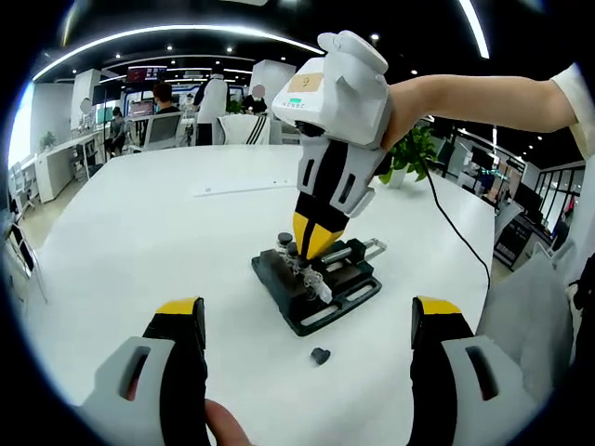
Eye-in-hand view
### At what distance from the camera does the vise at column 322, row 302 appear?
8.9 inches

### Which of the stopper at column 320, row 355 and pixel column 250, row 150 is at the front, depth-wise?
The stopper at column 320, row 355

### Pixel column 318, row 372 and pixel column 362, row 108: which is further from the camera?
Pixel column 318, row 372

